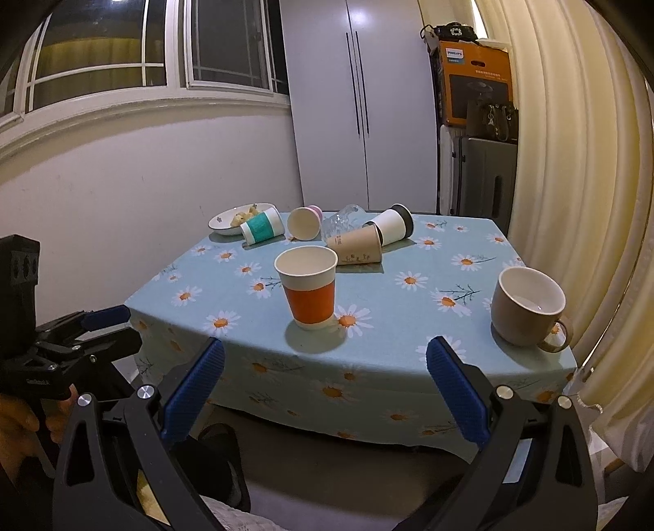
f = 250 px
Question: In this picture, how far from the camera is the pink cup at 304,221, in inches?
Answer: 21.6 in.

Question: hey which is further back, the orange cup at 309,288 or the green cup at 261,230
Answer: The green cup.

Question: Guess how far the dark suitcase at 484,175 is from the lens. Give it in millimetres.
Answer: 994 mm.

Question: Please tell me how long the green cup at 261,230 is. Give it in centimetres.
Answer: 9.6 cm.

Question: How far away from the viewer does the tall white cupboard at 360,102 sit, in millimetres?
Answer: 1395 mm.

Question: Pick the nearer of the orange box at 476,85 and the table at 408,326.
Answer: The table.

